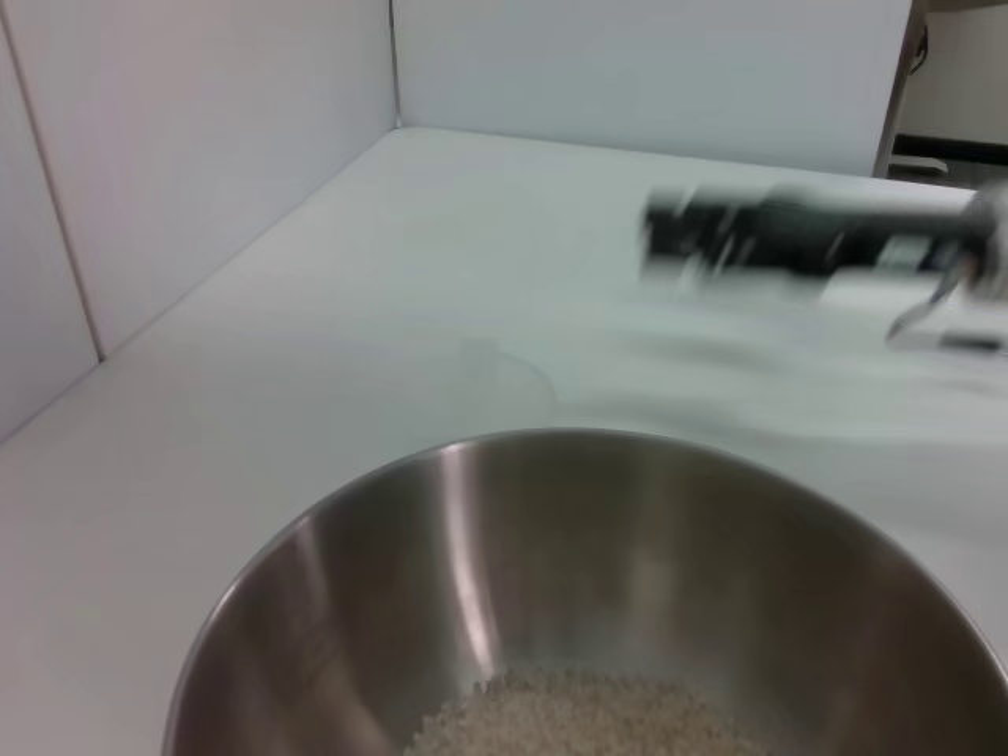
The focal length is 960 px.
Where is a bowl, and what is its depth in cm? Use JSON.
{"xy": [596, 550], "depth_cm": 35.5}
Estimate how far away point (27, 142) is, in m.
0.466
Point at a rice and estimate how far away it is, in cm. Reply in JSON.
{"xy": [533, 712], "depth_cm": 34.7}
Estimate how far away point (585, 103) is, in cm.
77.9
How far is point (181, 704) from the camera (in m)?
0.246
